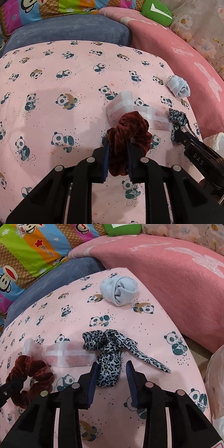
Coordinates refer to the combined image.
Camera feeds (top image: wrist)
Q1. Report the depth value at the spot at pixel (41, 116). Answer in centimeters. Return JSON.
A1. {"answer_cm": 14.3}

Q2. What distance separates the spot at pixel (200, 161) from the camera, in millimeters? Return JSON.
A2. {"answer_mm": 83}

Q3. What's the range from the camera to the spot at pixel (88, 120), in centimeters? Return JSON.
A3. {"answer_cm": 16.0}

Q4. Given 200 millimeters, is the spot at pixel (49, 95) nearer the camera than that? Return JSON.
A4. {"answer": true}

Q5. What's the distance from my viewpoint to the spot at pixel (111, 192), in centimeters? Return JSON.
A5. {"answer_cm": 11.7}

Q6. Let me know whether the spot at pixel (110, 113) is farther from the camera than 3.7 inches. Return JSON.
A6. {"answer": true}

